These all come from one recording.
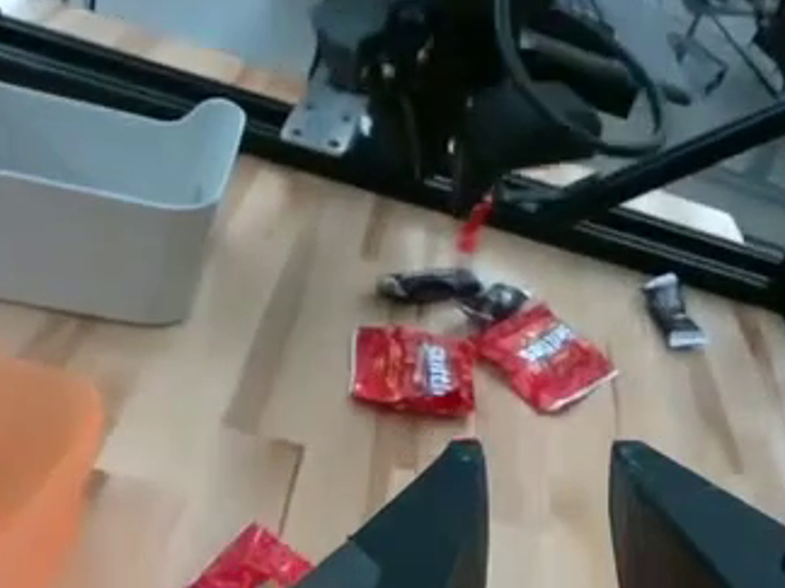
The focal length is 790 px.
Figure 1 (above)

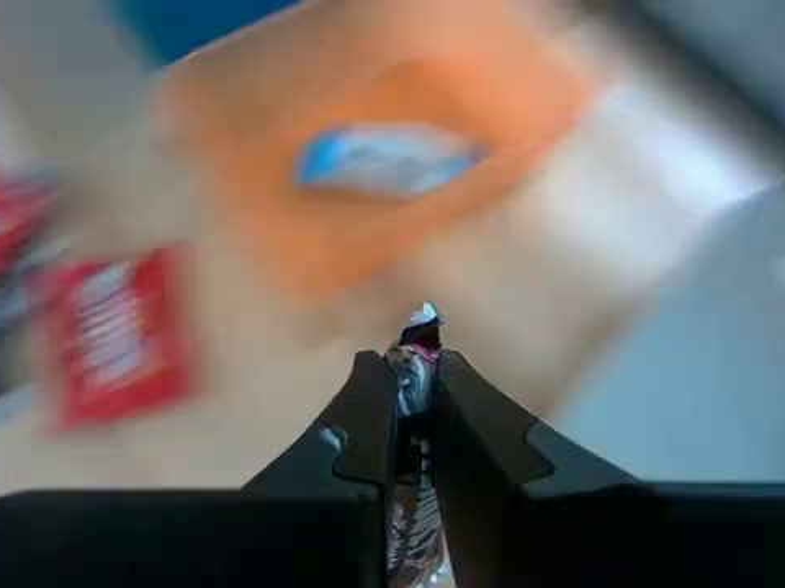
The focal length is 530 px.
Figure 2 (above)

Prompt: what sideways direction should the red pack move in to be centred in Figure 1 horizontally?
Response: left

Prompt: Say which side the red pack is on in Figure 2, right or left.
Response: left

